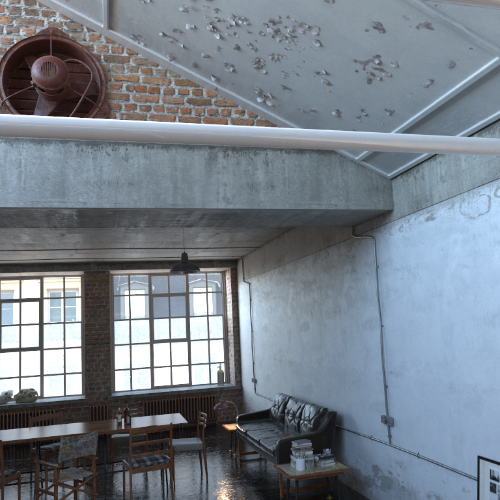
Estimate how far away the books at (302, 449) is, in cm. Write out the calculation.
Opposite edges: (291, 449), (312, 448)
True size ≈ 27.2 cm
Size in the image = sqrt((312 - 291)^2 + (449 - 448)^2) = 21 px
Focal length ≈ 580 px
Depth = focal length * true size / size in the image = 580 * 27.2 / 21 = 751.2 cm
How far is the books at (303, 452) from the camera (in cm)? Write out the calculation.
Opposite edges: (291, 451), (313, 451)
True size ≈ 27.0 cm
Size in the image = 313 - 291 = 22 px
Depth = focal length * true size / size in the image = 580 * 27.0 / 22 = 711.8 cm
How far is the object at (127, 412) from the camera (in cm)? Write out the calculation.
Opposite edges: (126, 401), (127, 424)
True size ≈ 33.8 cm
Size in the image = sqrt((127 - 126)^2 + (424 - 401)^2) = 23 px
Depth = focal length * true size / size in the image = 580 * 33.8 / 23 = 852.3 cm
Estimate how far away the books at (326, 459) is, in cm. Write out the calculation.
Opposite edges: (314, 460), (335, 460)
True size ≈ 26.0 cm
Size in the image = 335 - 314 = 21 px
Depth = focal length * true size / size in the image = 580 * 26.0 / 21 = 718.1 cm
